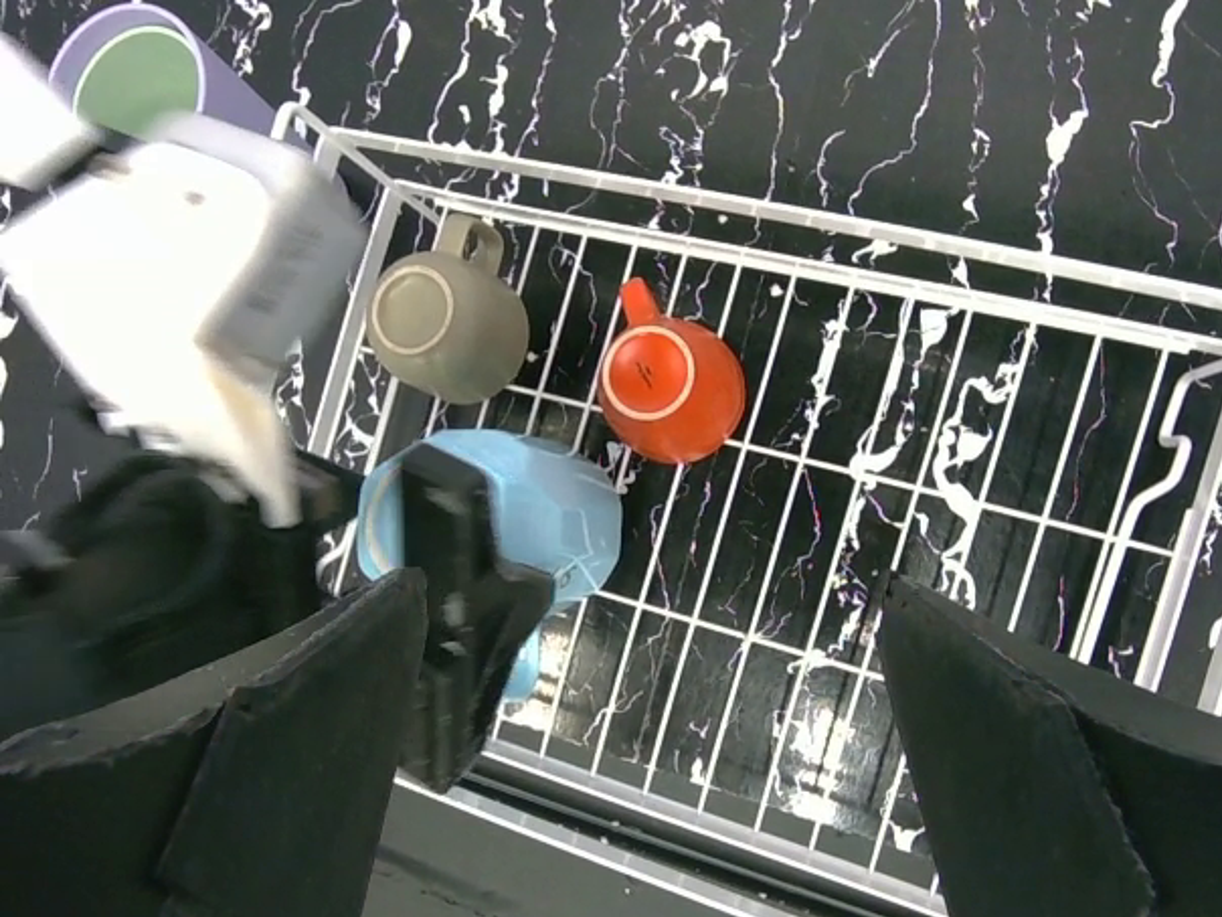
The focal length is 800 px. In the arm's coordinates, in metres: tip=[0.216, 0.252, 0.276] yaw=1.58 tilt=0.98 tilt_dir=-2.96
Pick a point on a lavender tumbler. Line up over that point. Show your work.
Lavender tumbler: pixel (132, 65)
Going straight down, the gripper lands at: (781, 575)
Offset right in the image ≈ -0.288 m
Offset up in the image ≈ 0.242 m
Image right, in the arm's axes = (cos(yaw), sin(yaw)) = (cos(1.58), sin(1.58)) = (-0.009, 1.000)
Image up, in the arm's axes = (-sin(yaw), cos(yaw)) = (-1.000, -0.009)
Move = offset right · image right + offset up · image up = -0.288 · (-0.009, 1.000) + 0.242 · (-1.000, -0.009) = (-0.239, -0.290) m
New position = tip + move = (0.216, 0.252) + (-0.239, -0.290) = (-0.023, -0.038) m
Distance to move = √((-0.239)² + (-0.290)²) = 0.376 m
Lined up before moving (within 0.02 m)? 0.376 ≥ 0.02, so no
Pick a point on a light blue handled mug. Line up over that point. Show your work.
Light blue handled mug: pixel (555, 505)
Going straight down, the gripper lands at: (781, 575)
Offset right in the image ≈ -0.070 m
Offset up in the image ≈ 0.029 m
Image right, in the arm's axes = (cos(yaw), sin(yaw)) = (cos(1.58), sin(1.58)) = (-0.009, 1.000)
Image up, in the arm's axes = (-sin(yaw), cos(yaw)) = (-1.000, -0.009)
Move = offset right · image right + offset up · image up = -0.070 · (-0.009, 1.000) + 0.029 · (-1.000, -0.009) = (-0.028, -0.070) m
New position = tip + move = (0.216, 0.252) + (-0.028, -0.070) = (0.188, 0.182) m
Distance to move = √((-0.028)² + (-0.070)²) = 0.075 m
Lined up before moving (within 0.02 m)? 0.075 ≥ 0.02, so no
